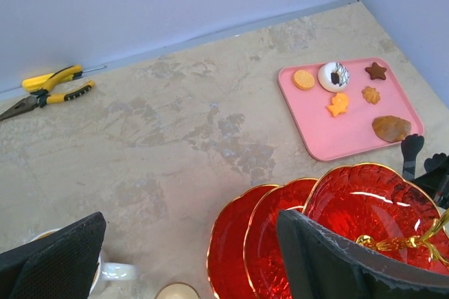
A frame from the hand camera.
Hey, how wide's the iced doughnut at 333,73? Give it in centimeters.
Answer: 6.6 cm
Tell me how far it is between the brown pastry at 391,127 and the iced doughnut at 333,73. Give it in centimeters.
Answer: 16.6 cm
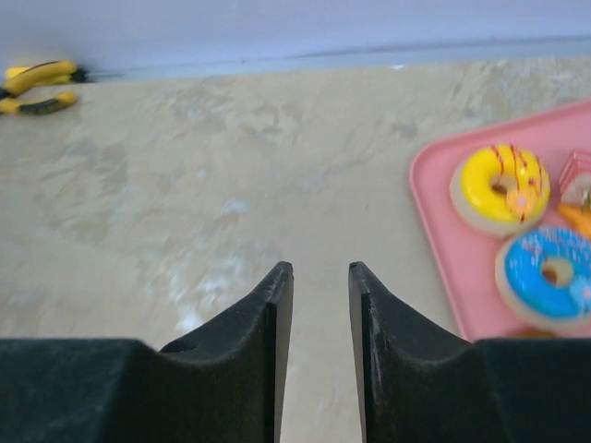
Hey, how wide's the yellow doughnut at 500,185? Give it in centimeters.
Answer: 6.5 cm
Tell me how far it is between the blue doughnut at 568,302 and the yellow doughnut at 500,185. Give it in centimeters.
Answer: 9.1 cm
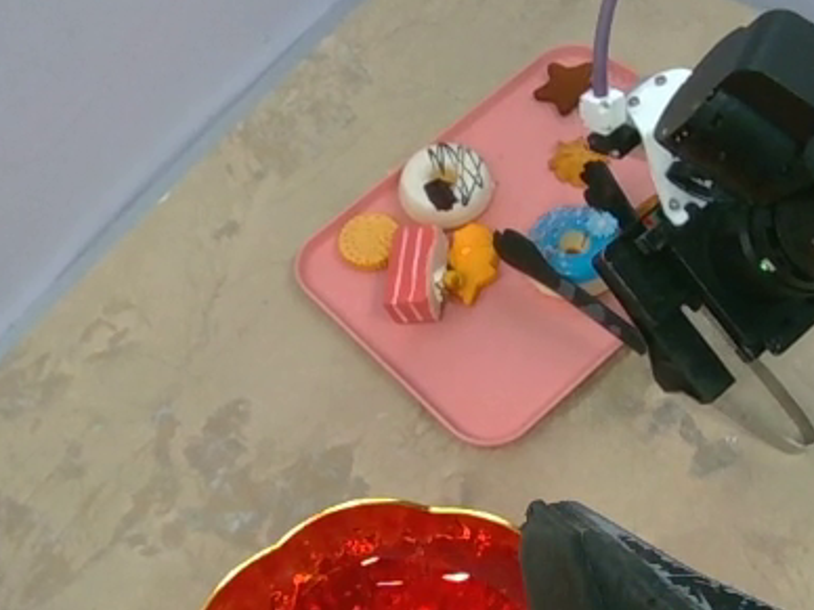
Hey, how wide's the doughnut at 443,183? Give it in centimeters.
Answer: 6.7 cm
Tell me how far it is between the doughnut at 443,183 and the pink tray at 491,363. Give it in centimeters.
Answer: 14.0 cm
